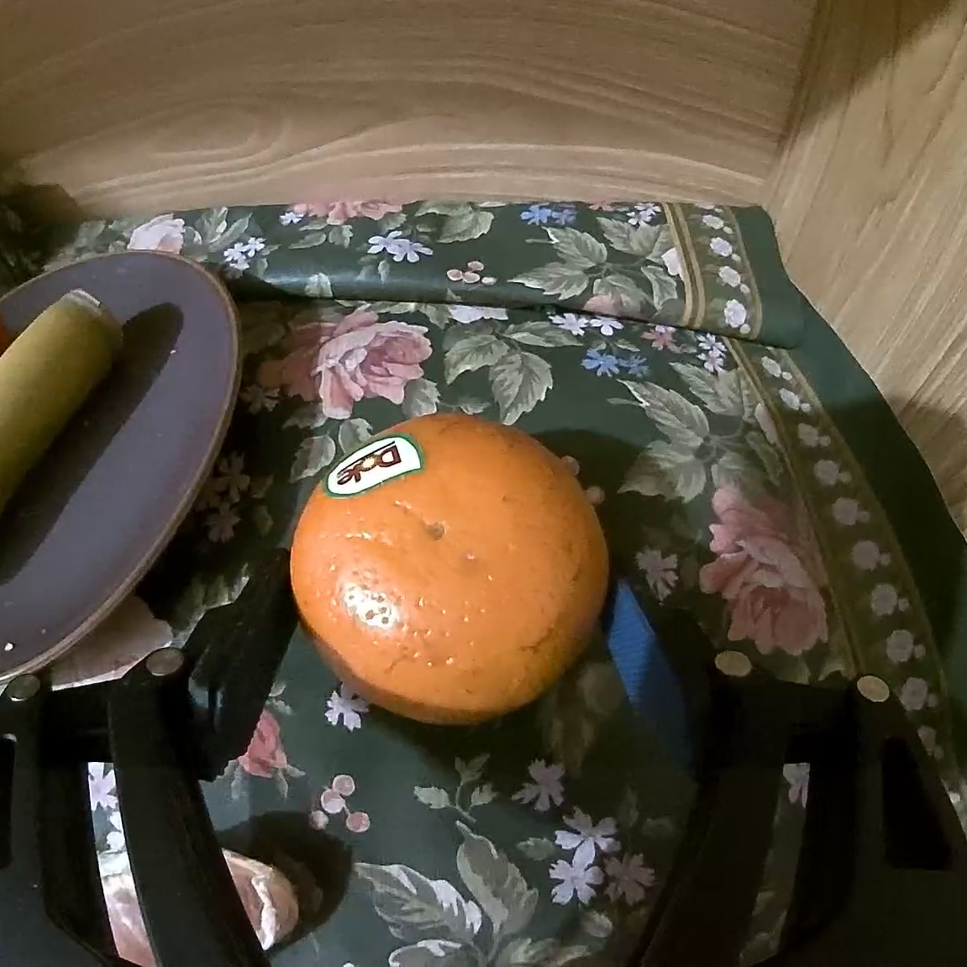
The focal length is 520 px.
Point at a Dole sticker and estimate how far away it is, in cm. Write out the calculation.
Position in the image: (375, 466)
Endpoints: (325, 483), (417, 447)
Size in pixels = √((417 − 325)² + (483 − 447)²) = 99 px
Real size ≈ 1.9 cm
Depth = focal length × real size ÷ size in pixels = 520 × 1.9 ÷ 99 = 10.0 cm
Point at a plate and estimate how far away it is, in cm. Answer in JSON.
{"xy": [124, 531], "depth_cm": 12.5}
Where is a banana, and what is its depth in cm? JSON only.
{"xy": [7, 430], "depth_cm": 12.3}
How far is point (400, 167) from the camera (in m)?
0.23
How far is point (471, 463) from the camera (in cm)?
9.4
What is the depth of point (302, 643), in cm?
12.2
